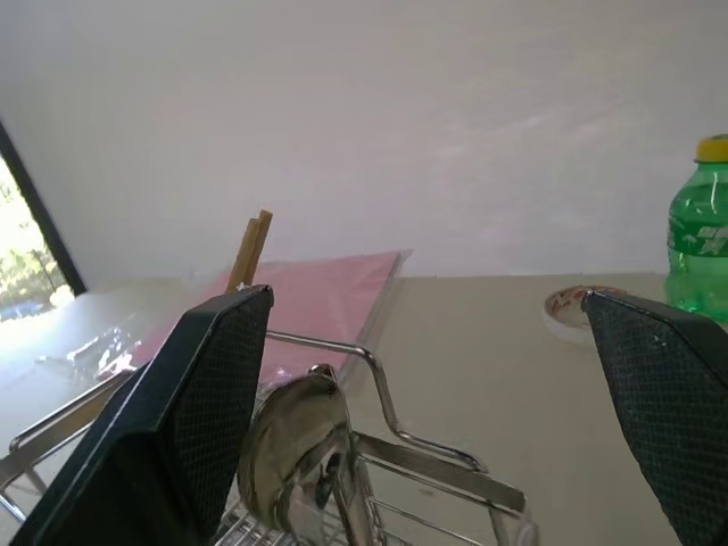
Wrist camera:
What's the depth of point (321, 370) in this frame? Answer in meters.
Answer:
roughly 0.133 meters
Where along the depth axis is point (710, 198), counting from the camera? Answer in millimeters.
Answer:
roughly 354 millimeters
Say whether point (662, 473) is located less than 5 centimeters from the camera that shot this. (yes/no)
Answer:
no
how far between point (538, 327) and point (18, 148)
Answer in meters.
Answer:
roughly 1.171 meters
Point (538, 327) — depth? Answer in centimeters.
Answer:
roughly 47.5 centimeters
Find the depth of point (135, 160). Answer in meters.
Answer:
roughly 0.884 meters
